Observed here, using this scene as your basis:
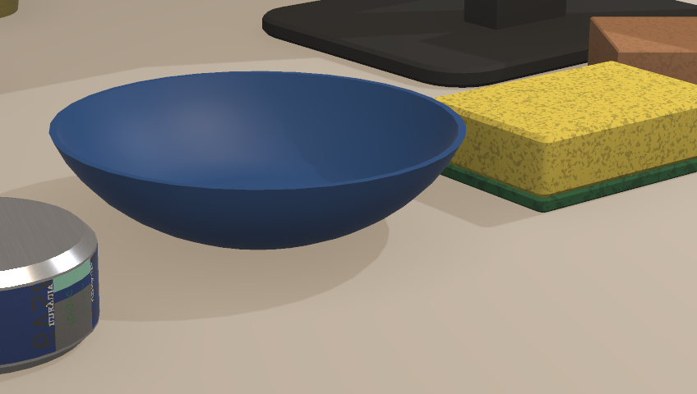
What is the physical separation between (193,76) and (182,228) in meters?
0.132

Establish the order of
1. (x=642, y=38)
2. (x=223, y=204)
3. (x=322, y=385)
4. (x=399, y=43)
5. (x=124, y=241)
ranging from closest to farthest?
(x=322, y=385) < (x=223, y=204) < (x=124, y=241) < (x=642, y=38) < (x=399, y=43)

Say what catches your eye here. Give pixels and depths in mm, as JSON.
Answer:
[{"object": "sponge", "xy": [574, 135], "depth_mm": 751}]

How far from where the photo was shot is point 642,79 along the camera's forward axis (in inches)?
32.65

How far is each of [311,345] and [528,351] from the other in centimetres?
7.2

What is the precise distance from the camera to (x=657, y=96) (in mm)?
803

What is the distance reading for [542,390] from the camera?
1.935 ft

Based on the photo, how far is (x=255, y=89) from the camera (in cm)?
80.2

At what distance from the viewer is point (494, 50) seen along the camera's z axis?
0.964 metres

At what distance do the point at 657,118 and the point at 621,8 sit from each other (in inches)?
11.50

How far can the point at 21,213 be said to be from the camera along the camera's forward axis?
637mm

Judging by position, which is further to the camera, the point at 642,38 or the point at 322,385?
the point at 642,38

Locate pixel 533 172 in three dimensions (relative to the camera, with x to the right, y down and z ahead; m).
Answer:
(0.074, -0.010, 0.749)

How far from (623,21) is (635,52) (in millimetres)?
59

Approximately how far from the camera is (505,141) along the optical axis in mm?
759

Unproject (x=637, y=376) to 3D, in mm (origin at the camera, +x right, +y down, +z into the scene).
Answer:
(93, 58, 601)

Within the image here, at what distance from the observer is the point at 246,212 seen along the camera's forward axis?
0.662 m

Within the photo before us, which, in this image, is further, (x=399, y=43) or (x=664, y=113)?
(x=399, y=43)
